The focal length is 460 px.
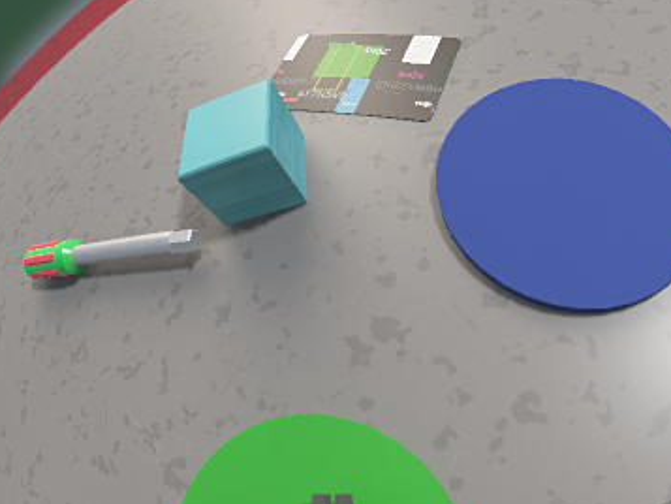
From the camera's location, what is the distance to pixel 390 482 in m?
0.116

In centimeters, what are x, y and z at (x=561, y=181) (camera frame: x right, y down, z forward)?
(7.4, -2.5, 14.0)

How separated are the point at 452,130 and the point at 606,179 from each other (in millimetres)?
58

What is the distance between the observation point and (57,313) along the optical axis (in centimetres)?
19.9

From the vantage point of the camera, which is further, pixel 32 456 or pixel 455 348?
pixel 32 456

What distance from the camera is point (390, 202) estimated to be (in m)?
0.162

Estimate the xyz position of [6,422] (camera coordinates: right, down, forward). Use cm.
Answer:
(-16.8, 8.0, 18.2)

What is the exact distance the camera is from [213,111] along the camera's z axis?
16.4 centimetres

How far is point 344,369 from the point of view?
14.0 cm

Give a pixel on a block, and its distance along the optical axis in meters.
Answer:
[245, 155], 0.147 meters

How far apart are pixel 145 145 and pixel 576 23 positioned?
221 mm

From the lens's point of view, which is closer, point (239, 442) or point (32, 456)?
point (239, 442)

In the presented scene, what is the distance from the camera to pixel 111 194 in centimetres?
22.3

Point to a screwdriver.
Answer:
(78,254)

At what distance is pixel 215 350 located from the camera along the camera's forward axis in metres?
0.158

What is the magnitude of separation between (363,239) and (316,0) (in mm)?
167

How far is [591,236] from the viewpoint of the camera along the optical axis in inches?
5.07

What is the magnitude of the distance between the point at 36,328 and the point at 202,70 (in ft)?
0.546
